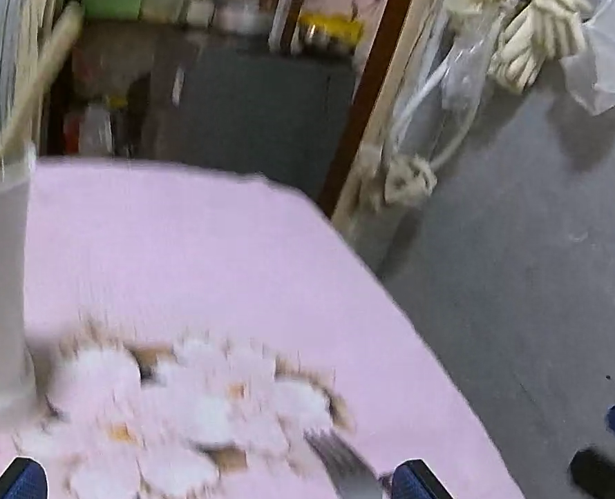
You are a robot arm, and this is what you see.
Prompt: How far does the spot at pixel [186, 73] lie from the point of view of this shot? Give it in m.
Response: Maybe 1.045 metres.

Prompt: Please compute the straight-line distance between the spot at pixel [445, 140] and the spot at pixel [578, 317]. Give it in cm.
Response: Estimated: 44.0 centimetres.

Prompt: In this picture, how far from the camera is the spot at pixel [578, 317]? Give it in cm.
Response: It's about 59.7 centimetres away.

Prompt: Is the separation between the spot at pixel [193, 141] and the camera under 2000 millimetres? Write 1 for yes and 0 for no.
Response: 1

